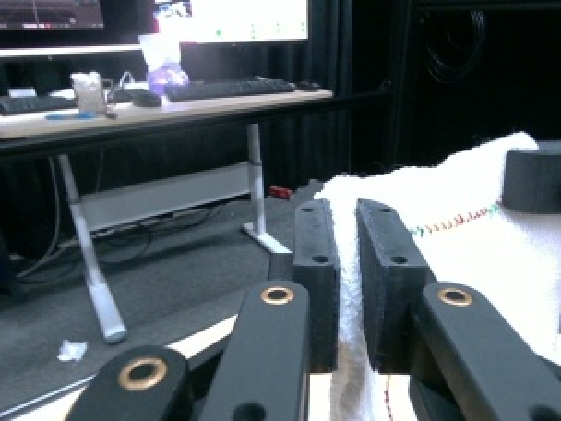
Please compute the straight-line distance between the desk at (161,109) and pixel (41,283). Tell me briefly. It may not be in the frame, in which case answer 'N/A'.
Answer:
From the desk at (161,109) to pixel (41,283) it is 1.03 metres.
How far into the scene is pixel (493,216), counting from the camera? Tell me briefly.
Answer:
From the lens, pixel (493,216) is about 0.14 metres away.
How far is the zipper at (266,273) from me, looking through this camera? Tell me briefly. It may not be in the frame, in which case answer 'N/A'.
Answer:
N/A
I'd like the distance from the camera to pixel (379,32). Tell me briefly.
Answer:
Measured from the camera, pixel (379,32) is 1.67 metres away.
